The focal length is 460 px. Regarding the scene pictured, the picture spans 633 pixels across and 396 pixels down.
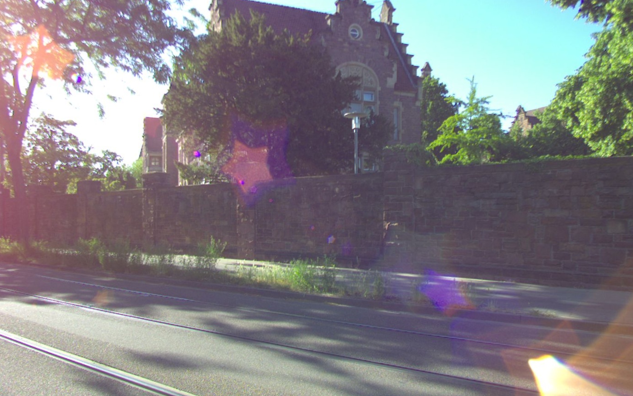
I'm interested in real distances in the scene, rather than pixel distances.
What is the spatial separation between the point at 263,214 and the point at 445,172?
5308mm

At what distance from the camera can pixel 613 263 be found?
8.36m

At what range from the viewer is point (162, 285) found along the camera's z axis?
9.86 m

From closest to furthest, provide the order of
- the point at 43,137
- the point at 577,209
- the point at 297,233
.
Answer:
the point at 577,209 < the point at 297,233 < the point at 43,137

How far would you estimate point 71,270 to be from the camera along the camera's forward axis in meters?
12.0

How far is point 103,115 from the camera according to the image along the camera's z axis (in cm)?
1938

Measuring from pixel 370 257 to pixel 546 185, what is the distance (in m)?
4.03

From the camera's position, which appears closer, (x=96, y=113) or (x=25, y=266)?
(x=25, y=266)

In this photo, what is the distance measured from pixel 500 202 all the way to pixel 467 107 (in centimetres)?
3991

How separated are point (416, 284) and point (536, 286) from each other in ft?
6.91

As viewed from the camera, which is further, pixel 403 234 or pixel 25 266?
pixel 25 266

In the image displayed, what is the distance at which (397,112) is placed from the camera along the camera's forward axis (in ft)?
125

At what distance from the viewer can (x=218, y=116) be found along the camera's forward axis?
67.7 ft

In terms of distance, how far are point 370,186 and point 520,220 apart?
11.0 feet

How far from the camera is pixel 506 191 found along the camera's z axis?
369 inches

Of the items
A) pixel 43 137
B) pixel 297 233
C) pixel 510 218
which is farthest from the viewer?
pixel 43 137

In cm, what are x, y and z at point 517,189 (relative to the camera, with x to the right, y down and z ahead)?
(392, -16, 929)

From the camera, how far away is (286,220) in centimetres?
1253

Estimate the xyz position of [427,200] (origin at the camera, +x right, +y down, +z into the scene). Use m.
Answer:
(2.43, 0.05, 10.28)

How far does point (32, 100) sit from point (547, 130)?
70824mm

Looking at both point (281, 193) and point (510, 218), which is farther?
point (281, 193)

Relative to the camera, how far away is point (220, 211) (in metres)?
14.0

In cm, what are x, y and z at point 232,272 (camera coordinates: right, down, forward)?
(-189, 163, 1015)
